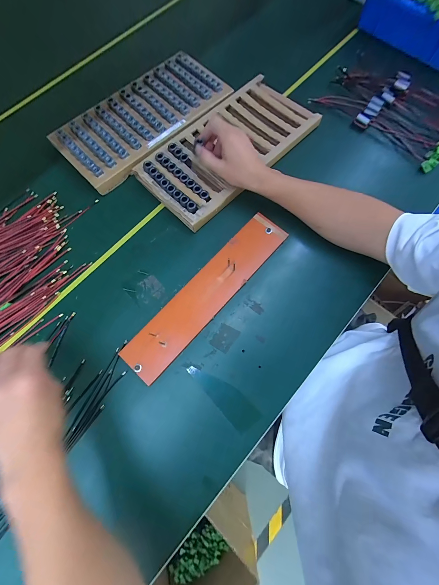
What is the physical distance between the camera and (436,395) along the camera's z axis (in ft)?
0.67

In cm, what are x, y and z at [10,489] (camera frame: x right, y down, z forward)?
(-21.1, 19.9, 24.1)

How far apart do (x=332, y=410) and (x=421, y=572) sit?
9.14 inches

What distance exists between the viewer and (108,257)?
0.43 meters

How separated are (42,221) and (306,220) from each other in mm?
484

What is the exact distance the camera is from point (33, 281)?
0.41 m

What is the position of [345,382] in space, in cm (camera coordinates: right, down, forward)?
(20.8, 14.9, 39.5)

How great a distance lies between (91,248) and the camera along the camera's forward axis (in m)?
0.44

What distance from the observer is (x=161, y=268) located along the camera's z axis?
0.42 meters

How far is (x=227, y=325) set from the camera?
396mm

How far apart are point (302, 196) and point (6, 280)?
0.53m

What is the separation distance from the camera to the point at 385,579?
15.0 centimetres

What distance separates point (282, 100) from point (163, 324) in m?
0.52

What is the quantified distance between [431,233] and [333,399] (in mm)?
276

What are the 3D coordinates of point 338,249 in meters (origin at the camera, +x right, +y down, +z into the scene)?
(0.209, -0.075, 0.416)

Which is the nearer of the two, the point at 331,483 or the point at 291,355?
the point at 331,483

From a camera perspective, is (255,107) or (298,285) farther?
(255,107)

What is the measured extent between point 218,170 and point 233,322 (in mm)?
260

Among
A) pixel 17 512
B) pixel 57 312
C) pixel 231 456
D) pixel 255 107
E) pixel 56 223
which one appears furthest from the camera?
pixel 255 107

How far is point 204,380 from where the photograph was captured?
1.218 ft

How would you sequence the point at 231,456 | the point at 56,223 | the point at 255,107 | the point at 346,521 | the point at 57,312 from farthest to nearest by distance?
the point at 255,107
the point at 56,223
the point at 57,312
the point at 231,456
the point at 346,521

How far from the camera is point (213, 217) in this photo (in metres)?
0.44
